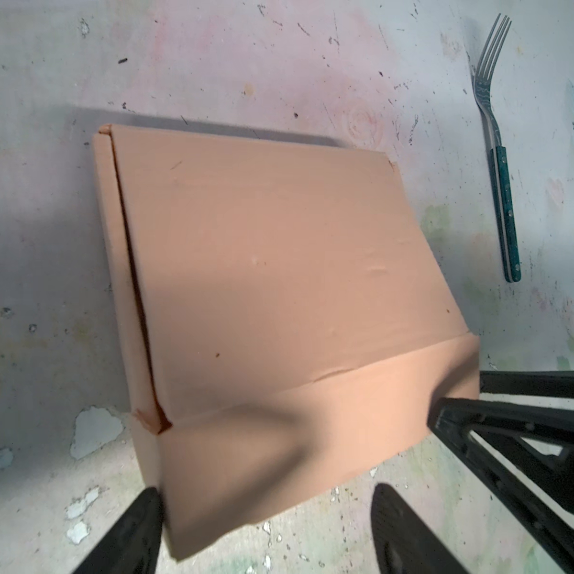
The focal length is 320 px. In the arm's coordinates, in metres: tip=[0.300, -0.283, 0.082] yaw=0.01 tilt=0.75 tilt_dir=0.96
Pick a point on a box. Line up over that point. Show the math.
Box: pixel (295, 336)
Going straight down, the gripper lands at: (247, 488)
Offset right in the image: about 0.019 m
Offset up in the image: about 0.045 m
Image right, in the arm's axes = (cos(yaw), sin(yaw)) = (cos(0.01), sin(0.01)) = (1.000, 0.010)
Image up, in the arm's axes = (-sin(yaw), cos(yaw)) = (-0.010, 1.000)
Move = offset right * image right + offset up * image up = 0.019 * (1.000, 0.010) + 0.045 * (-0.010, 1.000) = (0.019, 0.045) m
New position = tip + move = (0.300, -0.283) + (0.019, 0.045) = (0.319, -0.238) m
Distance to move = sqrt(0.019^2 + 0.045^2) = 0.049 m
Lined up already (within 0.02 m)? 0.049 >= 0.02, so no
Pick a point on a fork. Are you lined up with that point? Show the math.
Fork: pixel (483, 72)
Going straight down, the gripper lands at: (247, 488)
Offset right in the image: about 0.273 m
Offset up in the image: about 0.289 m
Image right, in the arm's axes = (cos(yaw), sin(yaw)) = (cos(0.01), sin(0.01)) = (1.000, 0.010)
Image up, in the arm's axes = (-sin(yaw), cos(yaw)) = (-0.010, 1.000)
Move = offset right * image right + offset up * image up = 0.273 * (1.000, 0.010) + 0.289 * (-0.010, 1.000) = (0.270, 0.292) m
New position = tip + move = (0.300, -0.283) + (0.270, 0.292) = (0.570, 0.009) m
Distance to move = sqrt(0.270^2 + 0.292^2) = 0.398 m
Lined up (within 0.02 m)? 0.398 >= 0.02, so no
